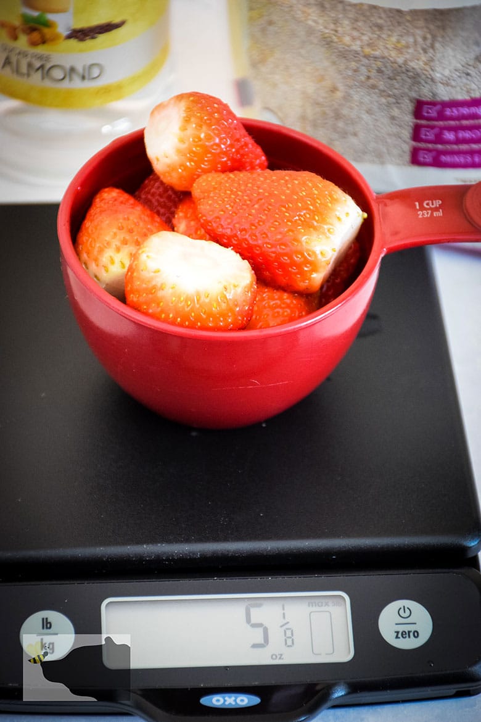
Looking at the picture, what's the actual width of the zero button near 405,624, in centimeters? The zero button near 405,624 has a width of 1.7 centimeters.
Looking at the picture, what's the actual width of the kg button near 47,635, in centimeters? The kg button near 47,635 has a width of 1.7 centimeters.
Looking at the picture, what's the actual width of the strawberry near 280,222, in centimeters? The strawberry near 280,222 has a width of 3.7 centimeters.
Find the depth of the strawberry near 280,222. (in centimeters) From the viewpoint of this photo, the strawberry near 280,222 is 38.6 centimeters away.
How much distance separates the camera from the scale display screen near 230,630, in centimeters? The scale display screen near 230,630 sits 38.6 centimeters from the camera.
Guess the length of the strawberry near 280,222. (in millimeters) Measured along its longest side, the strawberry near 280,222 is about 53 millimeters.
